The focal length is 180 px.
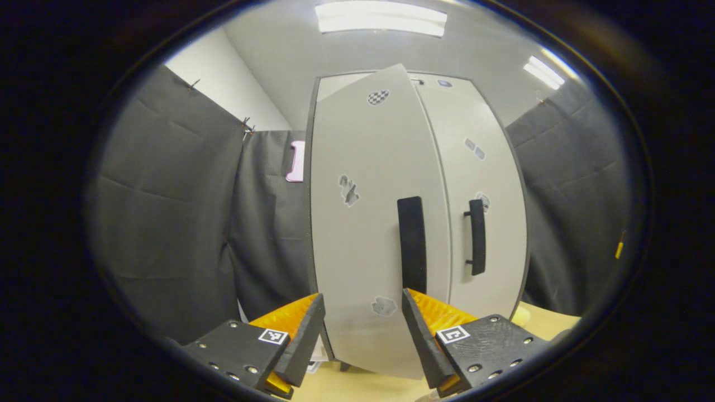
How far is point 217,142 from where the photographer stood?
2.417 ft

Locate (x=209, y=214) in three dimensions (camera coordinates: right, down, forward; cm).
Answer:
(-75.7, 6.0, 66.7)

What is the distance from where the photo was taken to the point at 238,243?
0.780m

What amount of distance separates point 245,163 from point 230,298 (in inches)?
35.60

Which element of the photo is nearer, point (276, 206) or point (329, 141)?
point (329, 141)

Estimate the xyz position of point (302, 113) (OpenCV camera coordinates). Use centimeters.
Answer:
(-88.4, -161.8, 237.4)

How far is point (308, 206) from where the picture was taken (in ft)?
1.213

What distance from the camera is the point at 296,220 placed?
34.55 inches

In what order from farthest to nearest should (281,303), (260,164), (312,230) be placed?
(260,164), (281,303), (312,230)

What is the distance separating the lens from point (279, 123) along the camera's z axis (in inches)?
87.03

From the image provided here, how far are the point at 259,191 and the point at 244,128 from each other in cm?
59.9

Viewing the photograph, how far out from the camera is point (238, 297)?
2.288 ft

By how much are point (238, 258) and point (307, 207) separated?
73.9 cm

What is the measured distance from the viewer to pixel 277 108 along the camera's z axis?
2.143 m

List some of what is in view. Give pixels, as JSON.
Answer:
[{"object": "black handle", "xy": [411, 246]}, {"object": "grey cabinet", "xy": [491, 140]}]

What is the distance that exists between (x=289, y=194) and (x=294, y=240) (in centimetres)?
28.7

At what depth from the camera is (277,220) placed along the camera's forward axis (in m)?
0.862

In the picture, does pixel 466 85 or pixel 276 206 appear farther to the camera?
pixel 276 206
